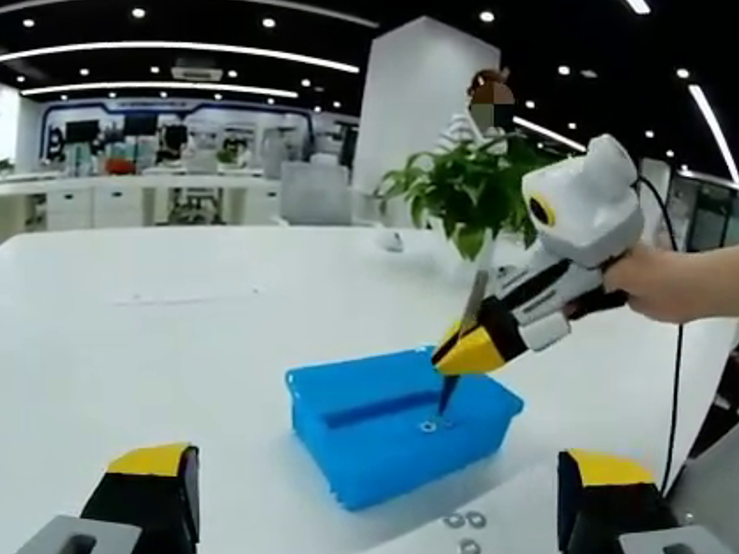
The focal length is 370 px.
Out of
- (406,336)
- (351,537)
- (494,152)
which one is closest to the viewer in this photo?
(351,537)

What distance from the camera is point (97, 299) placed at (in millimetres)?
469

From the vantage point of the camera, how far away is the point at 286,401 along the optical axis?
33.9 centimetres

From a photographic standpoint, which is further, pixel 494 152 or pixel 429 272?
pixel 429 272

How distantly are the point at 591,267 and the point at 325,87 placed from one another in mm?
5408

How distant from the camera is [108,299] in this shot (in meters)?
0.479

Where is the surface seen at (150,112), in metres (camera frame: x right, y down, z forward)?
(-3.152, -2.336, 4.283)

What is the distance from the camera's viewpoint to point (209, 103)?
454.1 cm

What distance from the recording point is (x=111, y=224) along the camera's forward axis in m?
2.086

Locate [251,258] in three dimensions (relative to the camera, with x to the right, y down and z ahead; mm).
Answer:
(-258, -40, 785)

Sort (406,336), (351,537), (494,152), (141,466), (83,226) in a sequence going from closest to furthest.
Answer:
1. (141,466)
2. (351,537)
3. (406,336)
4. (494,152)
5. (83,226)

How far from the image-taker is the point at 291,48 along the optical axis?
4130 mm

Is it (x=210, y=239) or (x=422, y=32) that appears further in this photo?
(x=422, y=32)

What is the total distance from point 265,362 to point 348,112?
17.248 ft

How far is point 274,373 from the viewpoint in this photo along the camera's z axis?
0.381 meters

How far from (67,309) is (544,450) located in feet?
2.061

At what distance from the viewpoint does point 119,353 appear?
35.4 centimetres

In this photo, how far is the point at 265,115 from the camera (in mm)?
4819

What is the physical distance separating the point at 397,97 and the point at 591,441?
326.7 cm

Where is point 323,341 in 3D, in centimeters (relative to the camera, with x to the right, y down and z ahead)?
(-5.8, 8.2, 46.8)

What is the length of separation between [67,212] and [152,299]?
2.259 m

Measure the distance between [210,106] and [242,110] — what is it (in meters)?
0.478
